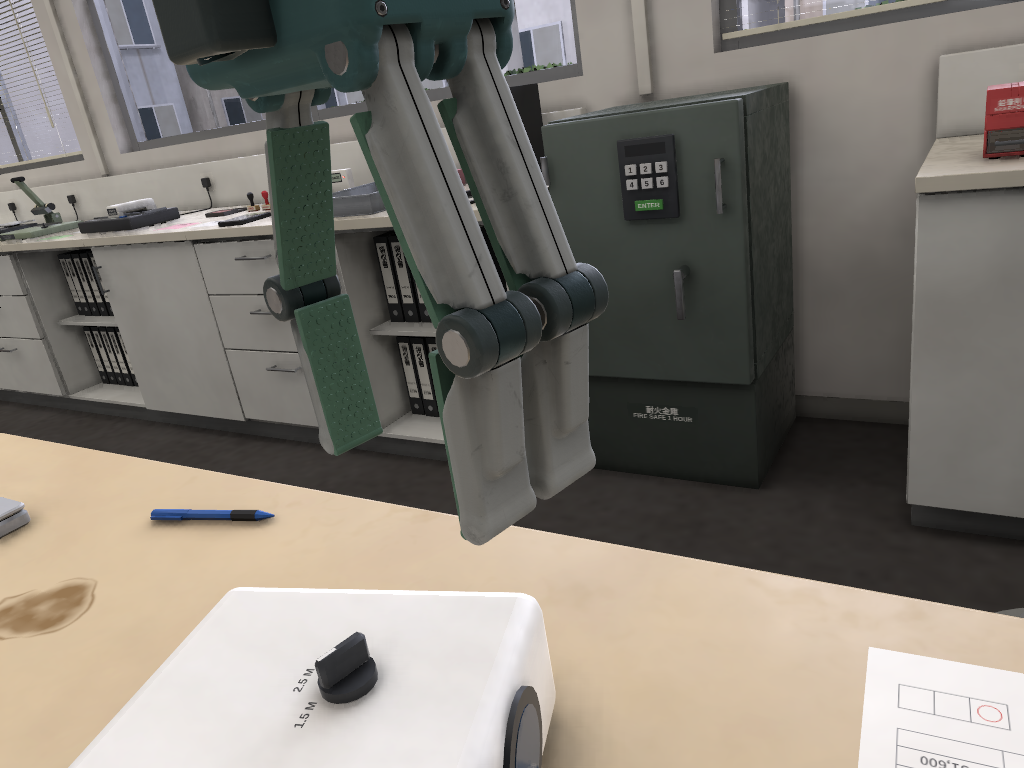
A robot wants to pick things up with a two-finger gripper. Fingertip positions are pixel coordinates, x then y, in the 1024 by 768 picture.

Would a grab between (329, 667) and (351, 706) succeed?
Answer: Yes

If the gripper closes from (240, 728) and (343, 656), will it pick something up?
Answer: No

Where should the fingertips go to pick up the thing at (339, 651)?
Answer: [[300, 716], [396, 644]]

